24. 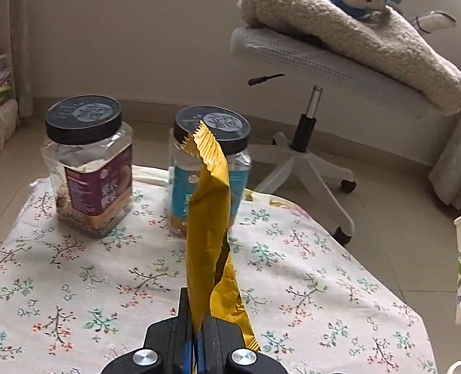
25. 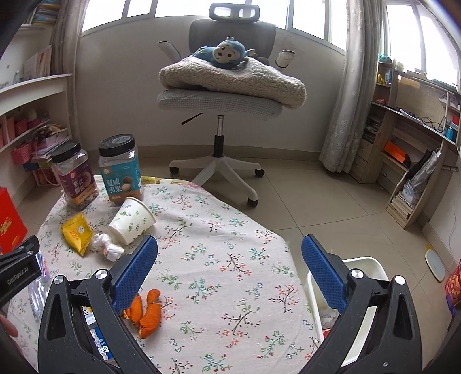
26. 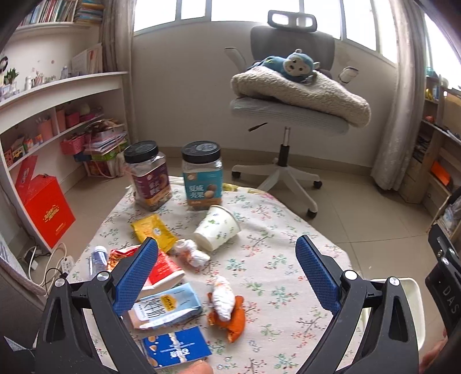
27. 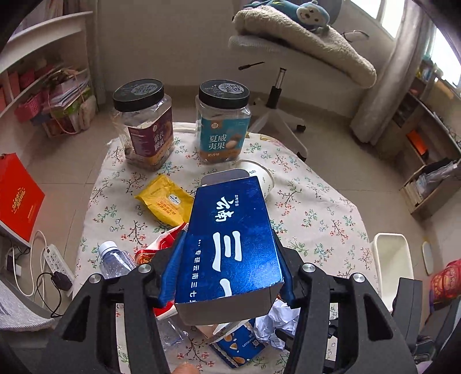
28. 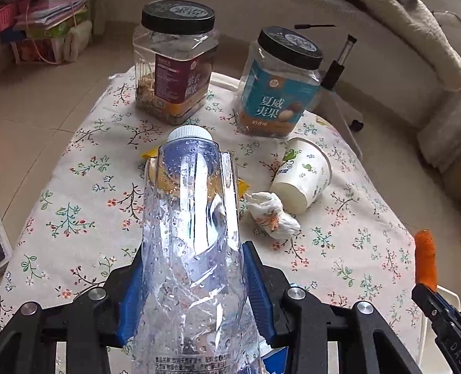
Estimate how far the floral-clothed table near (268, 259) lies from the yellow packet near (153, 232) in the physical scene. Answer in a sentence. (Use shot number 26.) The segment joining the yellow packet near (153, 232) and the floral-clothed table near (268, 259) has a length of 0.266 meters.
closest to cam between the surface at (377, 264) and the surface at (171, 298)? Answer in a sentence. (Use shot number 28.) Between the surface at (377, 264) and the surface at (171, 298), the one closer to the camera is the surface at (171, 298).
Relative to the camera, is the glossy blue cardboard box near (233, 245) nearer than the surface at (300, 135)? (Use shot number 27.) yes
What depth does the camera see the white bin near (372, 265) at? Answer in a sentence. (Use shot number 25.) The distance between the lens and the white bin near (372, 265) is 0.300 meters.
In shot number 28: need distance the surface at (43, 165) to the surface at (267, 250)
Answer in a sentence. In the real scene, the surface at (43, 165) and the surface at (267, 250) are separated by 0.627 meters, point to point.
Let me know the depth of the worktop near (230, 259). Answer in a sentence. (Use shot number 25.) The camera's distance to the worktop near (230, 259) comes out to 0.312 meters.
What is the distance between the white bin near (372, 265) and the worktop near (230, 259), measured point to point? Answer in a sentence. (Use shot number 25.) In the real scene, the white bin near (372, 265) and the worktop near (230, 259) are separated by 0.351 meters, point to point.
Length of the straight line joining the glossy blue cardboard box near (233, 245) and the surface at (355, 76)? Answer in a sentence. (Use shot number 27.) Going straight from the glossy blue cardboard box near (233, 245) to the surface at (355, 76) covers 0.717 meters.
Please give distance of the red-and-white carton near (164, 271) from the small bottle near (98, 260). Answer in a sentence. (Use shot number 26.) A straight line from the red-and-white carton near (164, 271) to the small bottle near (98, 260) would be 0.141 meters long.
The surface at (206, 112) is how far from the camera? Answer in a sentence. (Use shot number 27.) The surface at (206, 112) lies at roughly 0.286 meters from the camera.
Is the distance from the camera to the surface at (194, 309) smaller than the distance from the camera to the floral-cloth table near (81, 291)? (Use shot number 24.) yes
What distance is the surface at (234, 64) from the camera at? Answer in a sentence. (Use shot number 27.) In camera coordinates, the surface at (234, 64) has a depth of 0.944 meters.
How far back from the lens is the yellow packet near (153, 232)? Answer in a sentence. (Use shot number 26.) The camera is separated from the yellow packet near (153, 232) by 0.383 meters.
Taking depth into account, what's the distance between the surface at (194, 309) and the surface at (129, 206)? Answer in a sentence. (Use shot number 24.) The vector from the surface at (194, 309) to the surface at (129, 206) has a length of 0.370 meters.
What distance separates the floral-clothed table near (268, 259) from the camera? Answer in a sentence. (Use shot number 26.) The floral-clothed table near (268, 259) lies at roughly 0.345 meters from the camera.
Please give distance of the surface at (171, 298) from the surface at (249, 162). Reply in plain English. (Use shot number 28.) Straight-line distance, the surface at (171, 298) to the surface at (249, 162): 0.274 meters.
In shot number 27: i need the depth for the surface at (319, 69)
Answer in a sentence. The distance from the camera to the surface at (319, 69) is 0.426 meters.
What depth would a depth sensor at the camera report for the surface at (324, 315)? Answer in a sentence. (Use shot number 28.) The distance from the camera to the surface at (324, 315) is 0.067 meters.
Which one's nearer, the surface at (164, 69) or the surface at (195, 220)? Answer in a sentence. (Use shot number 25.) Of the surface at (164, 69) and the surface at (195, 220), nearest the camera position is the surface at (195, 220).
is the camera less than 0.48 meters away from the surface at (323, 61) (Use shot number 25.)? no
